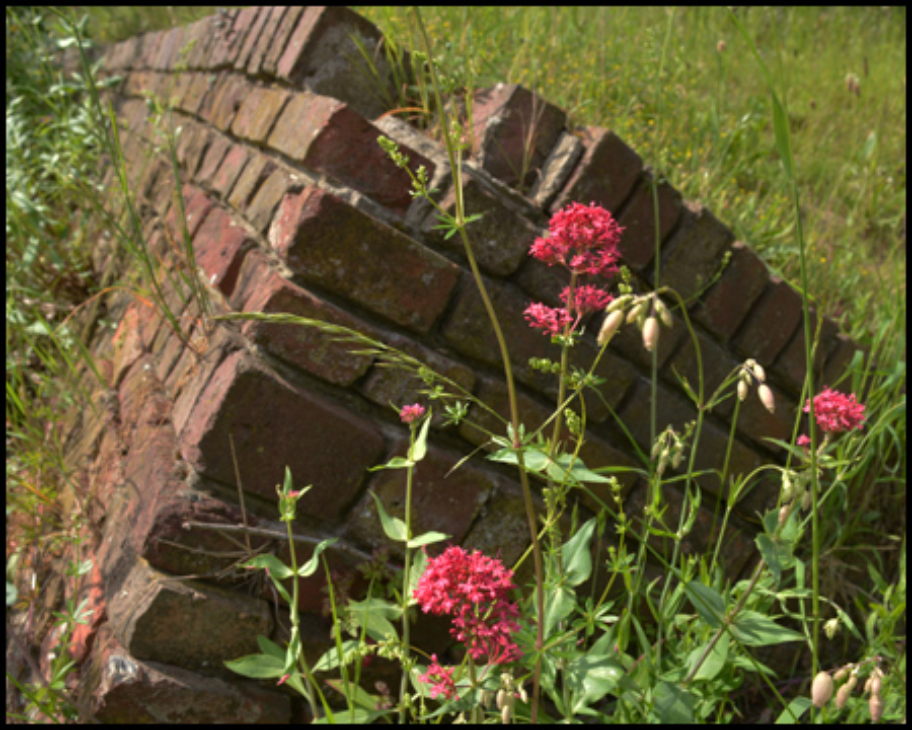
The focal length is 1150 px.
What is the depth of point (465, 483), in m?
1.02
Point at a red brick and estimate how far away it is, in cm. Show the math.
Position in the image: (278, 436)
Edge pixels: (197, 404), (363, 471)
Size in pixels = sqrt((363 - 197)^2 + (471 - 404)^2) = 179 px
True size ≈ 15.2 cm
Distance = focal length * true size / size in pixels = 1150 * 15.2 / 179 = 97.7 cm
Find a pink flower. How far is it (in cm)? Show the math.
Position in the image: (473, 601)
Edge pixels: (440, 556), (515, 658)
Size in pixels = sqrt((515 - 440)^2 + (658 - 556)^2) = 127 px
True size ≈ 8.7 cm
Distance = focal length * true size / size in pixels = 1150 * 8.7 / 127 = 78.8 cm
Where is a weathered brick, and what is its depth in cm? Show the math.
Position in the image: (171, 692)
Edge pixels: (88, 680), (290, 714)
Size in pixels = sqrt((290 - 88)^2 + (714 - 680)^2) = 205 px
True size ≈ 17.1 cm
Distance = focal length * true size / size in pixels = 1150 * 17.1 / 205 = 95.9 cm
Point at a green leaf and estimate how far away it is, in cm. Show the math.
Position in the image: (578, 556)
Edge pixels: (570, 585), (592, 518)
Size in pixels = sqrt((592 - 570)^2 + (585 - 518)^2) = 71 px
True size ≈ 5.4 cm
Distance = focal length * true size / size in pixels = 1150 * 5.4 / 71 = 87.5 cm
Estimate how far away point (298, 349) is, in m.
0.98
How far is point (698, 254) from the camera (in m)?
1.13
